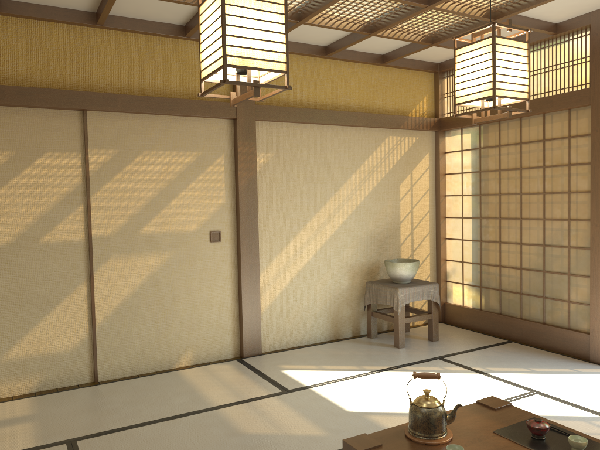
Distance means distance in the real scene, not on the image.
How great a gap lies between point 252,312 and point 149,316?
3.09 feet

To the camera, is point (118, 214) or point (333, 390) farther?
point (118, 214)

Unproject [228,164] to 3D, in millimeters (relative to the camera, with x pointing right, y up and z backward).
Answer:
(-665, 562, -4813)

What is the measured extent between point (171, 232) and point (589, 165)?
3.71 m

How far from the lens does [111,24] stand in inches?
166

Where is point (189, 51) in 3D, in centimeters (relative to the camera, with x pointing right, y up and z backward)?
(-98, 153, -460)

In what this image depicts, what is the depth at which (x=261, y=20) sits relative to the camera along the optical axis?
1.60m

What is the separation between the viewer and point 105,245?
4.31 meters

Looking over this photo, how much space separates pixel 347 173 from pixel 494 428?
11.0 feet

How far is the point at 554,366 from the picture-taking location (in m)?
4.41

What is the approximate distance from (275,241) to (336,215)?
759 millimetres

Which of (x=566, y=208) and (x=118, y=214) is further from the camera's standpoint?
(x=566, y=208)

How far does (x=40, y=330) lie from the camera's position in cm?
411

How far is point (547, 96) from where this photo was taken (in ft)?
15.7

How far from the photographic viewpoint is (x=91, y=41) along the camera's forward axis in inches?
165

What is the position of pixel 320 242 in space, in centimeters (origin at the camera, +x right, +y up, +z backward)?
(21, -18, -532)

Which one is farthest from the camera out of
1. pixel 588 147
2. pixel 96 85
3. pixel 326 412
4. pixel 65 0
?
pixel 588 147

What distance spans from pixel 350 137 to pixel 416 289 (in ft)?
5.59

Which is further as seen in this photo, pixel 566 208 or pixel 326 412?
pixel 566 208

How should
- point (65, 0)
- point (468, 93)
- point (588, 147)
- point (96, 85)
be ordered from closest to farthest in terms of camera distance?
point (468, 93) < point (65, 0) < point (96, 85) < point (588, 147)

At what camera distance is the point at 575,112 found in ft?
15.2

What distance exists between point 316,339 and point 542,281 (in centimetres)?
228

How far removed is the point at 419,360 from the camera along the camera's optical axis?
4666 millimetres
